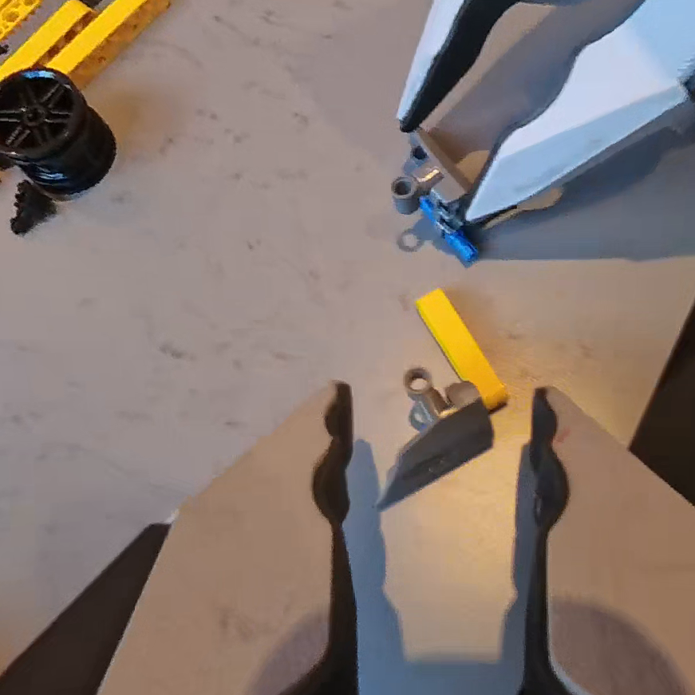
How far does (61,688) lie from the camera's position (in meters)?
0.070

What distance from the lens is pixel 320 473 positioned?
10.4 centimetres

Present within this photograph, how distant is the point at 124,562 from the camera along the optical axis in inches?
3.47

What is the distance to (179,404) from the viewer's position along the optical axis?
0.202 metres

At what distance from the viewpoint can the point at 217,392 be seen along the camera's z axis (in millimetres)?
201

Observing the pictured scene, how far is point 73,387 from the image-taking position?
211 mm

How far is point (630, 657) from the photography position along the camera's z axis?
6.4 cm

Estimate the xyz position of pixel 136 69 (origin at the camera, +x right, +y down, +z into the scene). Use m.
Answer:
(-0.068, -0.088, 0.250)

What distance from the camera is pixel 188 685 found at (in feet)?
0.224

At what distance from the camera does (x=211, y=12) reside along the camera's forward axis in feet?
0.831
